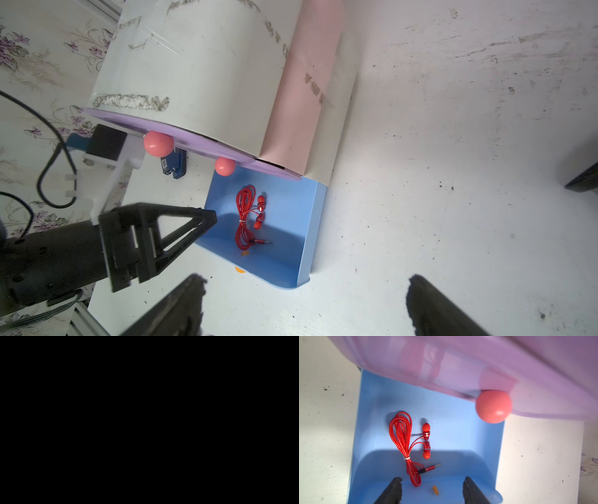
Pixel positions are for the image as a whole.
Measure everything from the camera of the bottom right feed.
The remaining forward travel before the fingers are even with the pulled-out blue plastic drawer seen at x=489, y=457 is 8.4 centimetres.
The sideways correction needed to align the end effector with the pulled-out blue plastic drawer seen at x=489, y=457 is 9.7 centimetres right.
